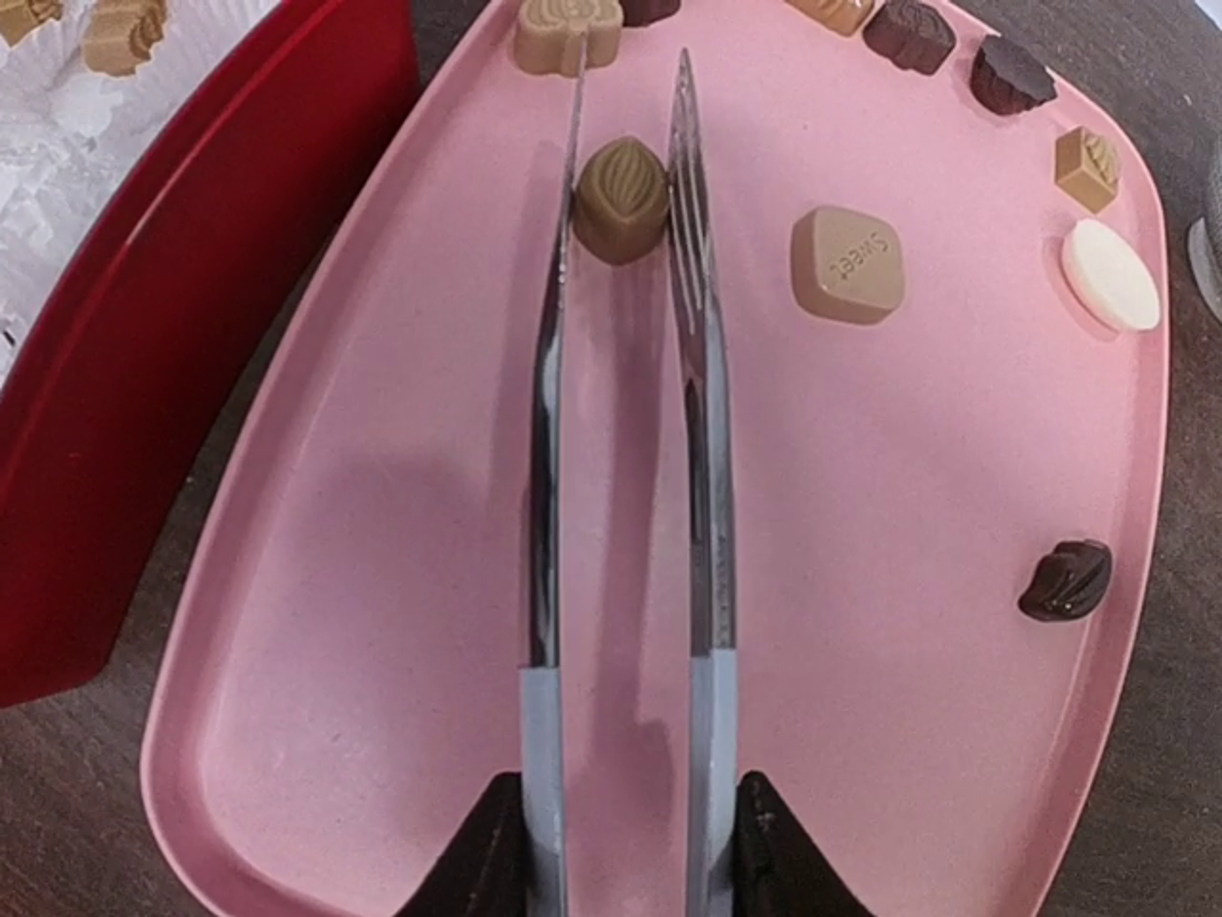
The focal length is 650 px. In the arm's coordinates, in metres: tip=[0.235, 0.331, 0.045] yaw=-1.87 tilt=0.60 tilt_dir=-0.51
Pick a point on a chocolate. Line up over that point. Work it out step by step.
Chocolate: at (1012, 85)
Going straight down, the gripper lands at: (609, 748)
Gap right in the picture ≈ 0.123 m
Gap up in the picture ≈ 0.172 m
Picture right, in the arm's axes = (cos(yaw), sin(yaw)) = (cos(-1.87), sin(-1.87)) = (-0.295, -0.956)
Picture up, in the arm's axes = (-sin(yaw), cos(yaw)) = (0.956, -0.295)
Move = gap right × picture right + gap up × picture up = 0.123 × (-0.295, -0.956) + 0.172 × (0.956, -0.295) = (0.128, -0.168) m
New position = tip + move = (0.235, 0.331) + (0.128, -0.168) = (0.363, 0.163) m
Distance to move = √(0.128² + (-0.168)²) = 0.211 m
Already lined up (within 0.02 m)? 0.211 ≥ 0.02, so no
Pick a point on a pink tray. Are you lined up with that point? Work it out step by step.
Pink tray: at (919, 453)
Going straight down, the gripper lands at: (609, 748)
Gap right in the picture ≈ 0.075 m
Gap up in the picture ≈ 0.061 m
Picture right, in the arm's axes = (cos(yaw), sin(yaw)) = (cos(-1.87), sin(-1.87)) = (-0.295, -0.956)
Picture up, in the arm's axes = (-sin(yaw), cos(yaw)) = (0.956, -0.295)
Move = gap right × picture right + gap up × picture up = 0.075 × (-0.295, -0.956) + 0.061 × (0.956, -0.295) = (0.036, -0.090) m
New position = tip + move = (0.235, 0.331) + (0.036, -0.090) = (0.271, 0.241) m
Distance to move = √(0.036² + (-0.090)²) = 0.097 m
Lined up (within 0.02 m)? 0.097 ≥ 0.02, so no
